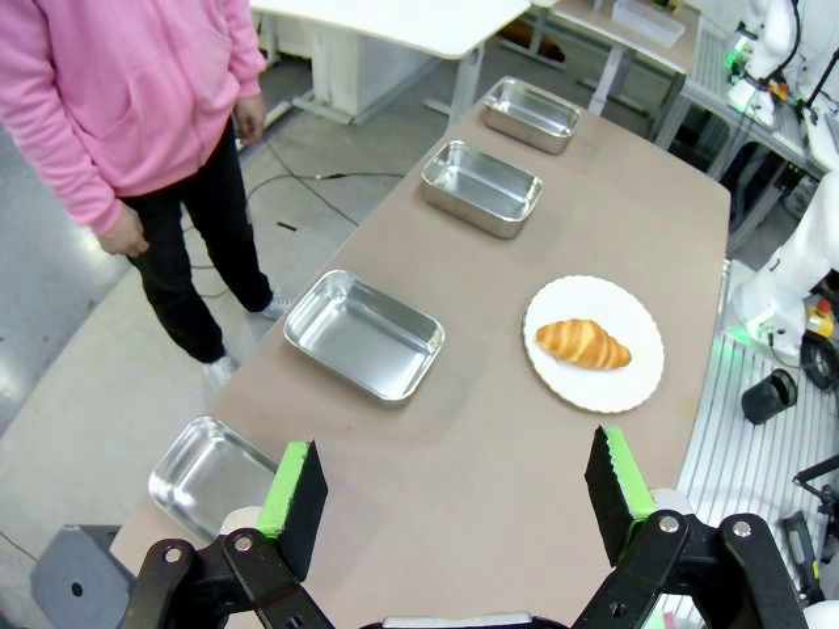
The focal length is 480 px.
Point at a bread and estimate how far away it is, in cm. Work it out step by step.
Pixel: (578, 341)
Opposite edges: (584, 320), (584, 367)
Span in the image = 367 - 320 = 47 px
True span: about 6.6 cm
Distance = focal length * true span / span in the image = 480 * 6.6 / 47 = 67.4 cm
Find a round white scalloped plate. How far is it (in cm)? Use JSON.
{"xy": [598, 300], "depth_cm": 69.9}
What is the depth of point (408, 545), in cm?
51.3
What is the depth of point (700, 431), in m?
0.772
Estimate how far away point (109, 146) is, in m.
0.637
